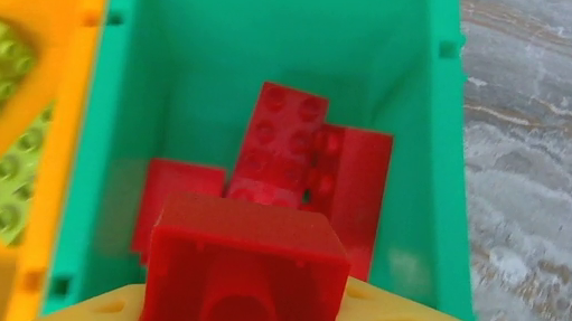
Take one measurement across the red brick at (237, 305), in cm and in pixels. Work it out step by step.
True size ~ 2.9 cm
Opposite edges: (146, 292), (335, 320)
Apparent size = sqrt((335 - 146)**2 + (320 - 292)**2) = 191 px
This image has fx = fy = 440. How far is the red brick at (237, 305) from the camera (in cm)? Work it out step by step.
Depth = focal length * true size / apparent size = 440 * 2.9 / 191 = 6.7 cm
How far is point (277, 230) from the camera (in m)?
0.070
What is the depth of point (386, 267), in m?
0.160
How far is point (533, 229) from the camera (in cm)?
19.9
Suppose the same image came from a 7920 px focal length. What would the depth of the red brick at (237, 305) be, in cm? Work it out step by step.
Depth = focal length * true size / apparent size = 7920 * 2.9 / 191 = 120.3 cm
